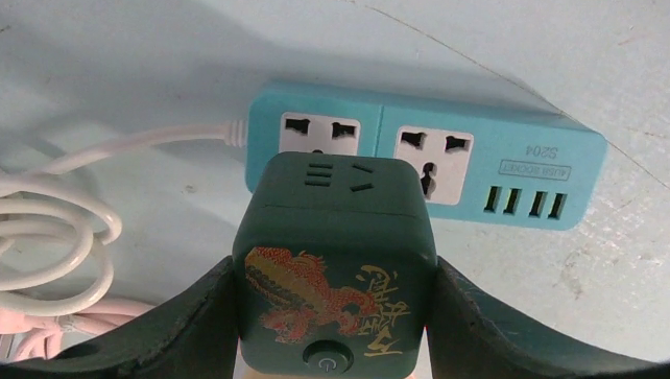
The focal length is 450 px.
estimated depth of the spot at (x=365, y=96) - 19.9 cm
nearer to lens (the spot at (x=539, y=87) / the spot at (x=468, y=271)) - the spot at (x=539, y=87)
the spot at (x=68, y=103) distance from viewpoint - 21.6 cm
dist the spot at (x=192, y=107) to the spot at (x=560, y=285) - 22.5 cm
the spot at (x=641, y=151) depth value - 22.7 cm
